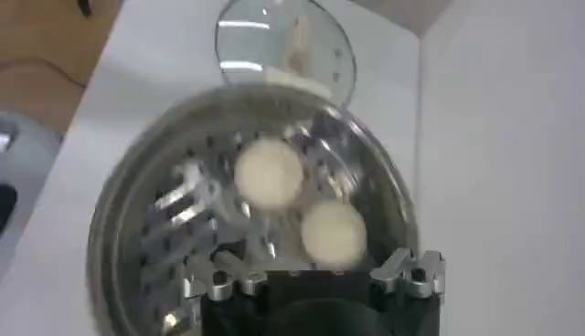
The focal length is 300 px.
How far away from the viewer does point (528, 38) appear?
1.500 ft

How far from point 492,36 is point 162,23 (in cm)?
57.9

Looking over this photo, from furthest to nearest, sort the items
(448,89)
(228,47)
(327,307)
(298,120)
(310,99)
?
(448,89) → (228,47) → (298,120) → (310,99) → (327,307)

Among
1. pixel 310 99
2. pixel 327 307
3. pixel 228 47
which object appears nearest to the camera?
pixel 327 307

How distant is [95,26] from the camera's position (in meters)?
1.17

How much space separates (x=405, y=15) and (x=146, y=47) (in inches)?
27.00

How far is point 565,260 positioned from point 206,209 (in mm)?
418

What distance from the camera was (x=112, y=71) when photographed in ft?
1.50

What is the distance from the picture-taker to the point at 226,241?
0.31 metres

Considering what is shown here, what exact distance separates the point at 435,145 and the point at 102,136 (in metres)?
0.58

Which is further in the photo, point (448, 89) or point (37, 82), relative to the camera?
point (37, 82)

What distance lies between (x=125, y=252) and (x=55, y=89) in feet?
3.70

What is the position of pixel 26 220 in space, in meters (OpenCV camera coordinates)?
(-0.697, 0.125, 0.766)

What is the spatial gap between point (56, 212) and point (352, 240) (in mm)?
382

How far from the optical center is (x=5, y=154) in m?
0.79

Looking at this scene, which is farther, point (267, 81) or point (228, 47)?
point (228, 47)

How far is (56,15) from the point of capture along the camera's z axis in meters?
1.13

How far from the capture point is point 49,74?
1.07m

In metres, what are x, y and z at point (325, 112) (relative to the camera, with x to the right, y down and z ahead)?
(0.033, -0.062, 0.312)

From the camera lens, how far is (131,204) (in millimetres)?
283

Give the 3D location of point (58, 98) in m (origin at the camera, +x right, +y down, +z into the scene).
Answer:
(-0.851, -0.267, 1.062)

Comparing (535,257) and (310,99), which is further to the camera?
(535,257)

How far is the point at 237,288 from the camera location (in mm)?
129
